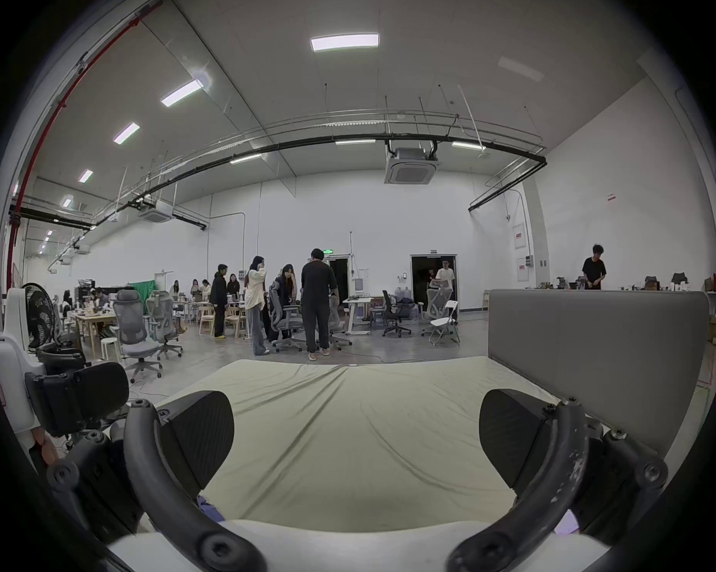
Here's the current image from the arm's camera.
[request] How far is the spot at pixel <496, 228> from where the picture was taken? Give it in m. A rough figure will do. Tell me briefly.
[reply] Roughly 6.3 meters.
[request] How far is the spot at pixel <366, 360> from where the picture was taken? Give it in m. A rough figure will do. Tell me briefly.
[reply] Roughly 3.1 meters.
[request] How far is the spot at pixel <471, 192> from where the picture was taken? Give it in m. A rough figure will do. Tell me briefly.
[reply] Roughly 6.5 meters.
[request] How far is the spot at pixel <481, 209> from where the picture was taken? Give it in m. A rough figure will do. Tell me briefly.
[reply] Roughly 6.4 meters.
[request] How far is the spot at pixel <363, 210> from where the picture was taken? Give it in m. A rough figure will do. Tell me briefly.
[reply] Roughly 7.2 meters.
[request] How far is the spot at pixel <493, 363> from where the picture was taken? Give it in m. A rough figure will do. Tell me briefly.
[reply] Roughly 1.3 meters.
